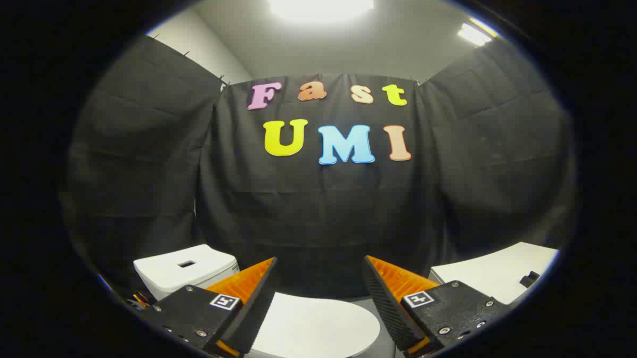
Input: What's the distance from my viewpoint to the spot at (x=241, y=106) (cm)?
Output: approximately 118.2 centimetres
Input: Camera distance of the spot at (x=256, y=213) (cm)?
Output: approximately 104.9 centimetres
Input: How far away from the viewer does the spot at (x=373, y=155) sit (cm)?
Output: approximately 110.4 centimetres
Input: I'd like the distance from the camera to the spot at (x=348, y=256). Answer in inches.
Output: approximately 39.2 inches
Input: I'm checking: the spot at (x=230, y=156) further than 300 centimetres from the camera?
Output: no
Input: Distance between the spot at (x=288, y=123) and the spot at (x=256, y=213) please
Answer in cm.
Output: approximately 73.8 centimetres
